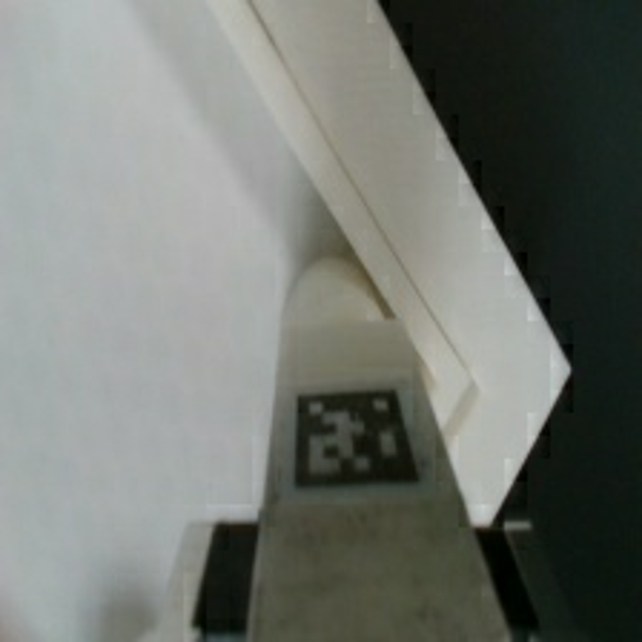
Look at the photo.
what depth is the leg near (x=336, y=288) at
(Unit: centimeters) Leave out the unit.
12.7
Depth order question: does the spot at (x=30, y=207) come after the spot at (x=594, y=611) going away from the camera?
nope
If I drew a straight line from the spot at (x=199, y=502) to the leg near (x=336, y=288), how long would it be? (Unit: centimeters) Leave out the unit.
6.3
